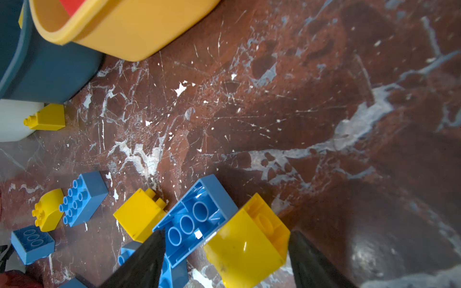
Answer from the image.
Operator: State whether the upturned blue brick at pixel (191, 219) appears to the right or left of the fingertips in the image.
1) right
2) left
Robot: 2
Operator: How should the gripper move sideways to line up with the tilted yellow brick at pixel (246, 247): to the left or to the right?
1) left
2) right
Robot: 2
